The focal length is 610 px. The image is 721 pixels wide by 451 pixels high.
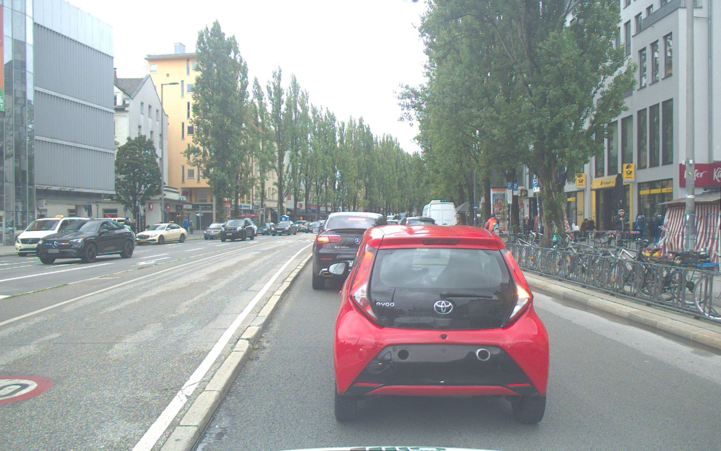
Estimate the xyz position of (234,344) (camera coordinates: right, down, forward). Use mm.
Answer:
(-1529, 1345, 7007)

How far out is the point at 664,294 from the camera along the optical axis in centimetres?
1139

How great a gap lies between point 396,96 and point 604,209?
2009cm

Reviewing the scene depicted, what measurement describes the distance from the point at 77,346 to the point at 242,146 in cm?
7373

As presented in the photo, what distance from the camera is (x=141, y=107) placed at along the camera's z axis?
78.2m

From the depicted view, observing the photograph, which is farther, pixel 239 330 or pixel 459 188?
pixel 459 188

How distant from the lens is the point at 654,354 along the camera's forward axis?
7.10 metres

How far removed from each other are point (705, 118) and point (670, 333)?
29987 millimetres

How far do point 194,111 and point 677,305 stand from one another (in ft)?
233

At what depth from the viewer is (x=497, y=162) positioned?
1256 inches

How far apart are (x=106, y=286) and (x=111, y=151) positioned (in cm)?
5320

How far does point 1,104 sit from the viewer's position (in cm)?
4045

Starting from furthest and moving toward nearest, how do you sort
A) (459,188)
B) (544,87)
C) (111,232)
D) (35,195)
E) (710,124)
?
1. (459,188)
2. (35,195)
3. (710,124)
4. (544,87)
5. (111,232)

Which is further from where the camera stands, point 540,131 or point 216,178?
point 216,178

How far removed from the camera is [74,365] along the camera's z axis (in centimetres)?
601

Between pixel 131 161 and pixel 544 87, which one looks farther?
pixel 131 161

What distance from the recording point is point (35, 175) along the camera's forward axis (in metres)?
43.5

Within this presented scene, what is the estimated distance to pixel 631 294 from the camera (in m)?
11.3

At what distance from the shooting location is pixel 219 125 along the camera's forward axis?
73102 mm

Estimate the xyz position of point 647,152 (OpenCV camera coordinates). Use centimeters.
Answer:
(1709, -400, 3693)

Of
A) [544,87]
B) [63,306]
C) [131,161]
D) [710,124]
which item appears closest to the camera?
[63,306]

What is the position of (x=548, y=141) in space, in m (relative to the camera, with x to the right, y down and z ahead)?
(8.50, -3.56, 28.27)

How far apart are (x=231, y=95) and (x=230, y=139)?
17.2 ft
